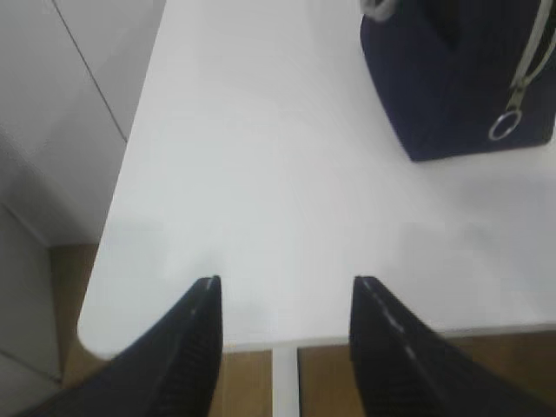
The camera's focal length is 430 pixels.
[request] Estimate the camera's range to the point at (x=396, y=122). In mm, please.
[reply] About 413 mm.
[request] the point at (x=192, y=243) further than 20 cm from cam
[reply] Yes.
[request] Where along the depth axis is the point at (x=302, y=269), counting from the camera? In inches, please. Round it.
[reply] About 13 in.
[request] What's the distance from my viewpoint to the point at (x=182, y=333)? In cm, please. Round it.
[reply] About 9 cm.
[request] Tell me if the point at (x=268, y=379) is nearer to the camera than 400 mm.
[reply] No.
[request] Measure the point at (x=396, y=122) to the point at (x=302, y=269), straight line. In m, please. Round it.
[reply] About 0.18 m.
